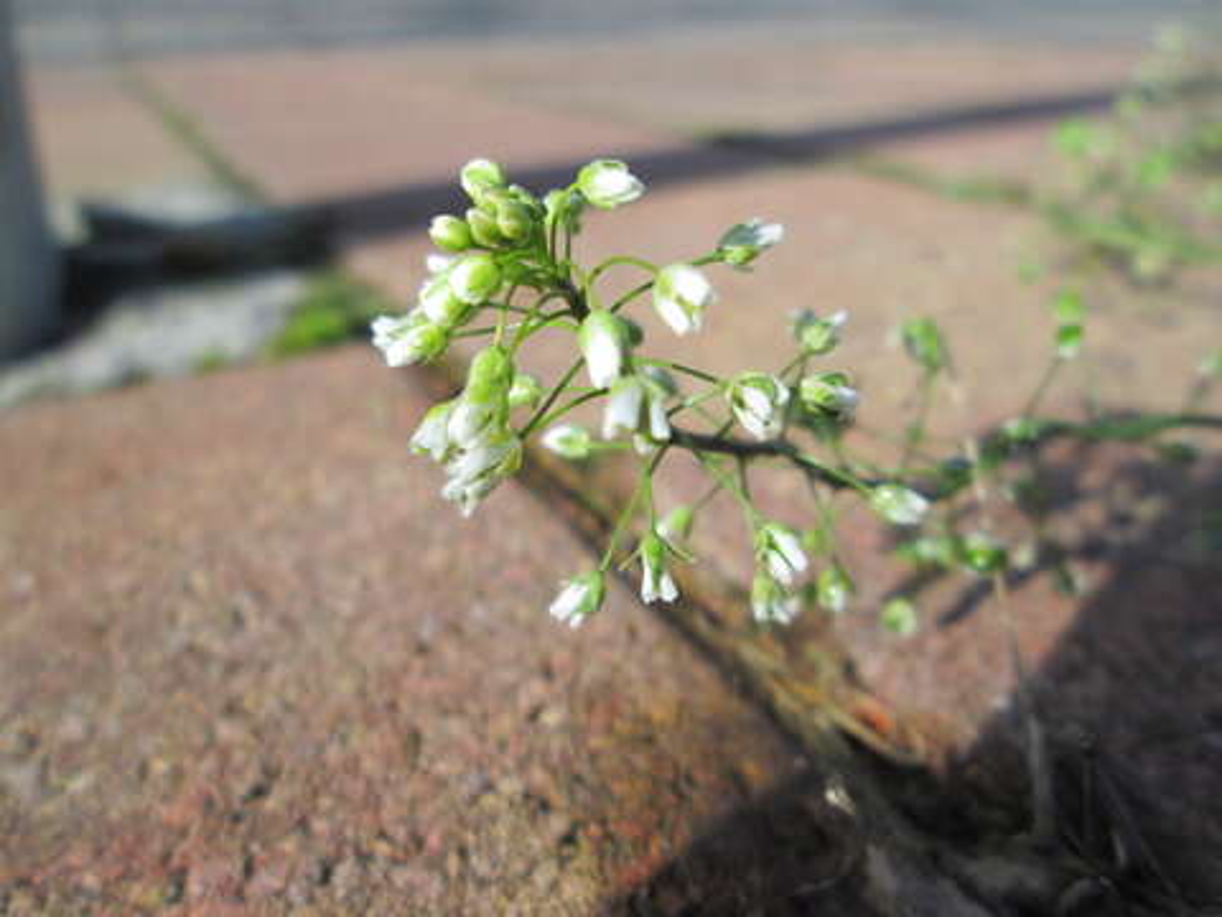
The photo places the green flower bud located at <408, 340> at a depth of 8.0 cm.
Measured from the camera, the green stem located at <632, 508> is 8.3 cm away.
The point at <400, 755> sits 9.3 cm from the camera.
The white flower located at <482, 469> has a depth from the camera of 8.0 cm.
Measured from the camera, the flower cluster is 7.6 cm away.
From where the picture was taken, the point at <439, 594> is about 10.8 cm away.
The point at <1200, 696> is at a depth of 9.5 cm.
